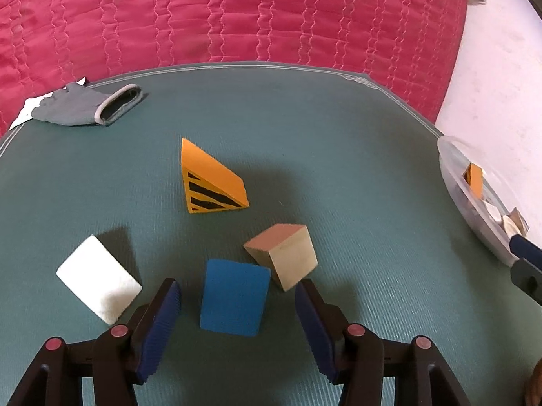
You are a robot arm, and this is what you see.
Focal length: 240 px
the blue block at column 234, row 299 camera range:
10.9 cm
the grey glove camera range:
23.3 cm
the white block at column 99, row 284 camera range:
10.7 cm
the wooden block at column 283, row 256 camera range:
12.5 cm
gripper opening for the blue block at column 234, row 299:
2.9 cm
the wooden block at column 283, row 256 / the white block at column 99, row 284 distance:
9.8 cm
